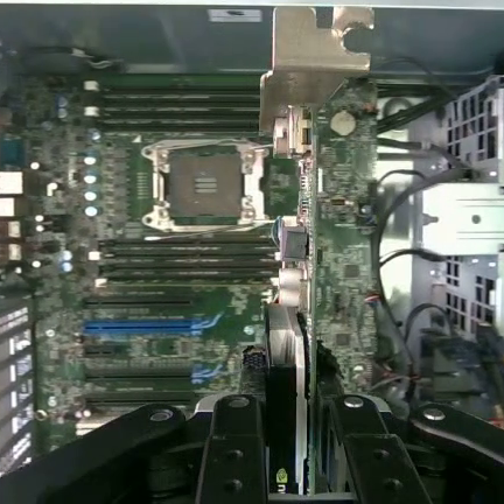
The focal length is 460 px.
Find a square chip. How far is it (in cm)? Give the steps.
Pixel: (205, 183)
Endpoints: (168, 185), (243, 185)
Apparent size = 243 − 168 = 75 px
Actual size ≈ 6.1 cm
Distance = focal length × actual size / apparent size = 460 × 6.1 / 75 = 37.4 cm
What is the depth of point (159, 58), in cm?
34.8
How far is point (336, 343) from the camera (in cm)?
38.8
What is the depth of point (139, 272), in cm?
37.8
